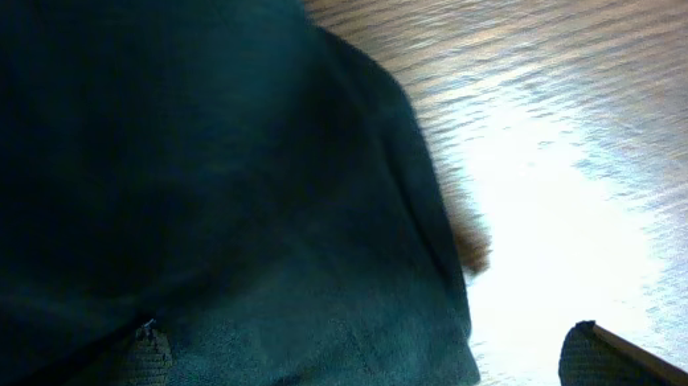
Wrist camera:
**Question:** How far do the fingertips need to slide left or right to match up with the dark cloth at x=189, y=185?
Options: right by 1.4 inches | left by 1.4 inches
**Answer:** left by 1.4 inches

